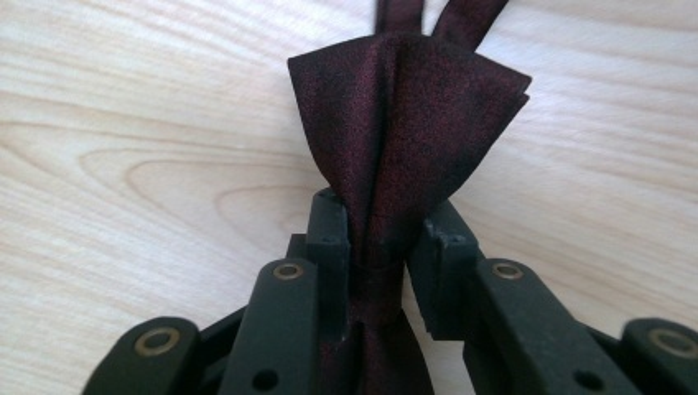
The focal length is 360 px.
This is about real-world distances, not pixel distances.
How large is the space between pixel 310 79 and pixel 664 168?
11.1cm

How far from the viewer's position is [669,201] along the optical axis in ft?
0.362

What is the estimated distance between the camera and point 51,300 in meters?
0.125

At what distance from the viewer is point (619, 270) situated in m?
0.114

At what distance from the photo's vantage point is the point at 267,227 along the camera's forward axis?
0.117 meters

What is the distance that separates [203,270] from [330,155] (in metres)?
0.067

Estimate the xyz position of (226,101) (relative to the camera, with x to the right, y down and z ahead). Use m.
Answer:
(-0.038, -0.030, 0.111)

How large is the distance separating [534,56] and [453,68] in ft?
0.160

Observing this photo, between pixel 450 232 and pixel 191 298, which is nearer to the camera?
pixel 450 232

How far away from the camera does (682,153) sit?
0.108m

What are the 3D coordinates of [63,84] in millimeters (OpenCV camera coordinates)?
(-89, -35, 111)

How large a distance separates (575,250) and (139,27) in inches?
6.02

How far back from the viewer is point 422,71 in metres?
0.075

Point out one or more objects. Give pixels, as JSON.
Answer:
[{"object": "dark red bow tie", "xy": [404, 116]}]

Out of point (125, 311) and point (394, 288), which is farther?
point (125, 311)

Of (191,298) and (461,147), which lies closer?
(461,147)

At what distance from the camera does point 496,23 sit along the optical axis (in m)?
0.105

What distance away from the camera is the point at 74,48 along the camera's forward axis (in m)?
0.109
